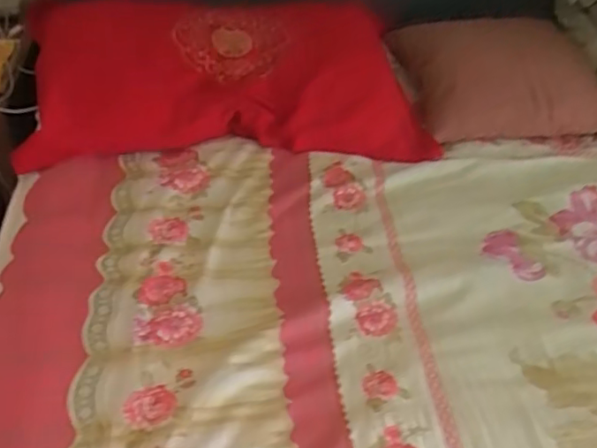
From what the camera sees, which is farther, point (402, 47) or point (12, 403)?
point (402, 47)

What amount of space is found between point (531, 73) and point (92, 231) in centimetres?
86.0

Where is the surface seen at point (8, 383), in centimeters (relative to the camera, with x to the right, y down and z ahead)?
(-33.4, 18.4, 70.4)

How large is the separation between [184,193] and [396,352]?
40.7 centimetres

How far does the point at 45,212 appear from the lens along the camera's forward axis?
0.900 metres

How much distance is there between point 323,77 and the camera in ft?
3.507

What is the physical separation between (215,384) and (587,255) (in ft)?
1.973

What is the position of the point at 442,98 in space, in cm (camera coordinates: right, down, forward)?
(27.3, -23.8, 115.4)

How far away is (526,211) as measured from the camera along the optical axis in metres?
1.008

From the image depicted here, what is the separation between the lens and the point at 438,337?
0.807 metres

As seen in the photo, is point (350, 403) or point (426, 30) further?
point (426, 30)

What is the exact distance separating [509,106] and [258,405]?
76.0 centimetres

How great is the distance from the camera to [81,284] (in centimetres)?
83.2

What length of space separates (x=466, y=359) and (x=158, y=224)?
18.64 inches

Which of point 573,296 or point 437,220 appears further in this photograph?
point 437,220

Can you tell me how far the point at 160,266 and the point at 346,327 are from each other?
0.887 ft

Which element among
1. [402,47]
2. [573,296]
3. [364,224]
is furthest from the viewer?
[402,47]

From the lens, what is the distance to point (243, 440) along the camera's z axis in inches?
26.74

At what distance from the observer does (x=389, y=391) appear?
743 mm

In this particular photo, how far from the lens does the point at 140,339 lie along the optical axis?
76.0 cm

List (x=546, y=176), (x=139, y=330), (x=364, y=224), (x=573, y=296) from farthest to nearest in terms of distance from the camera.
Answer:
1. (x=546, y=176)
2. (x=364, y=224)
3. (x=573, y=296)
4. (x=139, y=330)

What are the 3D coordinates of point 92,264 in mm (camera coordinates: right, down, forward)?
(-287, 57, 851)

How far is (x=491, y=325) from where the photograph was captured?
2.692 ft
